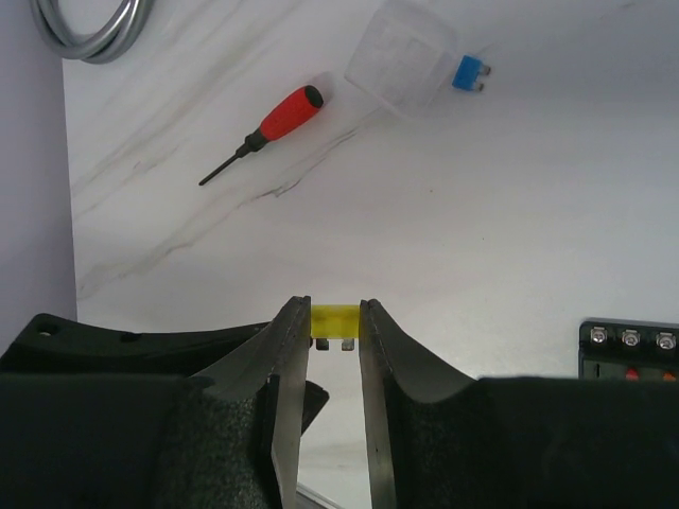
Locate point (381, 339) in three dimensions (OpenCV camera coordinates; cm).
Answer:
(0.9, 2.0, 10.0)

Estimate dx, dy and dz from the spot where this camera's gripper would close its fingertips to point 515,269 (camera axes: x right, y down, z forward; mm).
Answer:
(114, -10, 113)

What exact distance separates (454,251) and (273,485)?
0.233 metres

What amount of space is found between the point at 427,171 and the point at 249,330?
17.0cm

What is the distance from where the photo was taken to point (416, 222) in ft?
0.965

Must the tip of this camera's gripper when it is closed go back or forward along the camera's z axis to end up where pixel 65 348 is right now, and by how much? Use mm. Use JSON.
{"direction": "forward", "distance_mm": 25}

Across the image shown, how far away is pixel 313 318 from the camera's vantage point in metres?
0.143

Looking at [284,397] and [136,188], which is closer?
[284,397]

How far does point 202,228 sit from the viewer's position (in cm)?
42.3

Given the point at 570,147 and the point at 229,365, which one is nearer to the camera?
the point at 229,365

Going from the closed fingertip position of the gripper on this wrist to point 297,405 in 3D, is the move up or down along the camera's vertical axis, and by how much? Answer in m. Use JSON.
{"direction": "down", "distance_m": 0.018}

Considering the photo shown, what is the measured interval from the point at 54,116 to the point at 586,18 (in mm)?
636

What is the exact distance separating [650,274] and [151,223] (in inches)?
18.14

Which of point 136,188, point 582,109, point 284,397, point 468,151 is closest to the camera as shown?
point 284,397

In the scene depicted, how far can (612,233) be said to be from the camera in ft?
0.757

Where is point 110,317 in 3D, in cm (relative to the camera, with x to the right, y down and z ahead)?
(-31.0, 8.1, 55.4)

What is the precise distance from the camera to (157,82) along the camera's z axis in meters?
0.433

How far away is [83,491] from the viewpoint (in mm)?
28

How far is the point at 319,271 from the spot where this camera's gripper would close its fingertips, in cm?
19.8

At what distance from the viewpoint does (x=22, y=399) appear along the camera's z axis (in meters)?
0.032

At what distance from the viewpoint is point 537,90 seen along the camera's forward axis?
9.53 inches

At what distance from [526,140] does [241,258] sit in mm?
264

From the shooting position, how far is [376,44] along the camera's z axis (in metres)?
0.292

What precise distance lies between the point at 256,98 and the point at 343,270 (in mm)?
169

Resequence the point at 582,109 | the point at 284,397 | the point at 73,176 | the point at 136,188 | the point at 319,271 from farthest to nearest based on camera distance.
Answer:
1. the point at 73,176
2. the point at 136,188
3. the point at 319,271
4. the point at 582,109
5. the point at 284,397

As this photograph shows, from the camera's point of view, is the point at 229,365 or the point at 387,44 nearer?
the point at 229,365

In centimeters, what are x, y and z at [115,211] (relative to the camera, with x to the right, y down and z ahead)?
(-28.2, -5.6, 51.3)
